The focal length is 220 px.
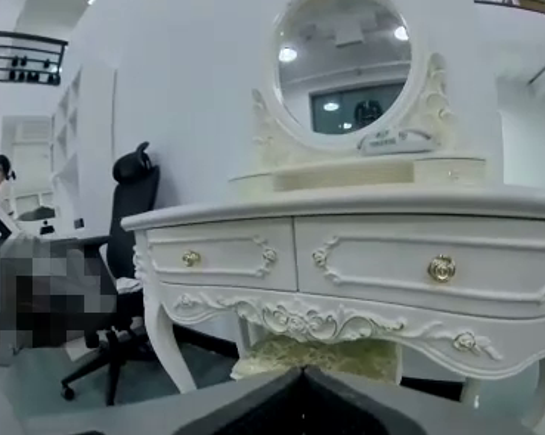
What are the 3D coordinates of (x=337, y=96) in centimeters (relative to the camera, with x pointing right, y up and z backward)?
(19.2, 38.8, -66.2)

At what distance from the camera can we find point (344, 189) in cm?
28.2

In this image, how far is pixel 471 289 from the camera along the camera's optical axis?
187 mm

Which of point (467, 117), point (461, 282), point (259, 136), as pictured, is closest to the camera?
point (461, 282)

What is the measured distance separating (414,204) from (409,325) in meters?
0.160

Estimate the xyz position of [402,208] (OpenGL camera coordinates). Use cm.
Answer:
(14.7, 1.4, -23.0)

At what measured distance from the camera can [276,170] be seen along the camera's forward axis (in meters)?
0.642

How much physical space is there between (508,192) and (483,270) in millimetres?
92

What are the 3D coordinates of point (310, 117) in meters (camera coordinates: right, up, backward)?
(0.116, 0.327, -0.703)

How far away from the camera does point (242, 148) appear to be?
32.70 inches

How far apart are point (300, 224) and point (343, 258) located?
79 millimetres

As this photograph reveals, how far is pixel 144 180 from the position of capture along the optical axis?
1051 mm

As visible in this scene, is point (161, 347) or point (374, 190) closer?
point (374, 190)

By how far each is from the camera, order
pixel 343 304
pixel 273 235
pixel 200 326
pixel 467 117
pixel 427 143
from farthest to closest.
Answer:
pixel 200 326 → pixel 467 117 → pixel 427 143 → pixel 273 235 → pixel 343 304

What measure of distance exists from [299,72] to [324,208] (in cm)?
65.0

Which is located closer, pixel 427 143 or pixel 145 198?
pixel 427 143

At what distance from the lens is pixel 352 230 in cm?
27.9

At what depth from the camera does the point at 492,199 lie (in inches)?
6.56

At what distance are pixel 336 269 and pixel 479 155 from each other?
435 mm

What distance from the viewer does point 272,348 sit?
1.508 ft

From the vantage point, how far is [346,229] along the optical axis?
11.15 inches

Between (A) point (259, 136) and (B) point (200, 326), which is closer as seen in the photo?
(A) point (259, 136)
